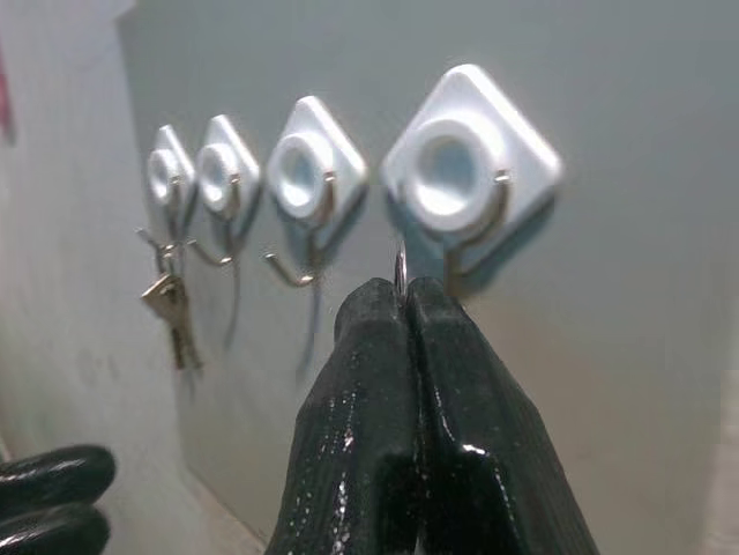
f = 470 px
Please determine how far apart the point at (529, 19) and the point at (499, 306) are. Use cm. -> 6.6 cm
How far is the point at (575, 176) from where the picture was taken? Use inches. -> 4.0 in
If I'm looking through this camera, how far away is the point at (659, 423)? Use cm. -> 9.9 cm
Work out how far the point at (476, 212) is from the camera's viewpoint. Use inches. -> 4.6 in
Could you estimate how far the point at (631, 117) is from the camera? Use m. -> 0.090 m
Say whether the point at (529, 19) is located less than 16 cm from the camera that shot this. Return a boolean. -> true
